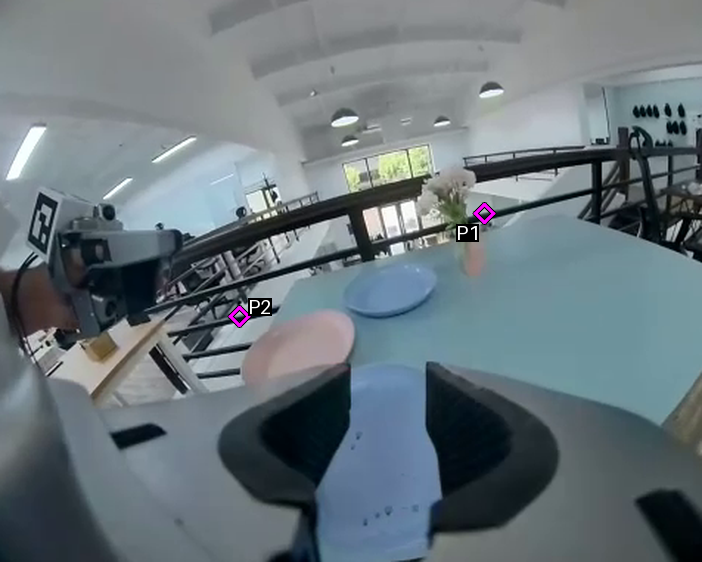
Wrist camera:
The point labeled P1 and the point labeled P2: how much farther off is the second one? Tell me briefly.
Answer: by 27.4 centimetres
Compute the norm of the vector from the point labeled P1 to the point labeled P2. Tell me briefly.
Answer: Looks like 132.3 centimetres.
